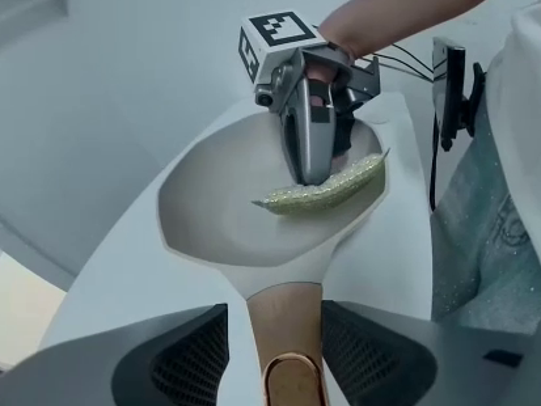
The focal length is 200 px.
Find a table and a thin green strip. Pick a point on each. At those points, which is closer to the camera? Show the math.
Table: at (400, 269), depth ≈ 20.1 cm
Thin green strip: at (324, 189), depth ≈ 15.8 cm
Comparison: 15.8 < 20.1
Closer to the camera: thin green strip
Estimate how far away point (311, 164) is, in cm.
17.2
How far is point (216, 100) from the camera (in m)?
0.777
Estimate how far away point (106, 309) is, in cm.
27.5
